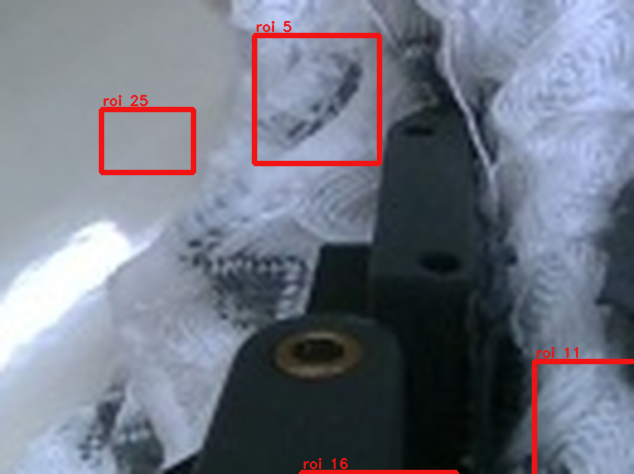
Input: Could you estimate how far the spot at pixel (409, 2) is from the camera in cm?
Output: 9.7 cm
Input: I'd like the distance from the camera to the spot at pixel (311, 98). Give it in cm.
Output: 10.6 cm
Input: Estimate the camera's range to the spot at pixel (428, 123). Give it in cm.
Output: 9.8 cm
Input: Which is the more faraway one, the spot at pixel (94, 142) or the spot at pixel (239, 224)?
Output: the spot at pixel (94, 142)
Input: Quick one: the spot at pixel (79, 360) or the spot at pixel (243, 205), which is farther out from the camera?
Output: the spot at pixel (79, 360)
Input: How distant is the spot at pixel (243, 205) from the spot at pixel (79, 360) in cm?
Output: 5.8 cm
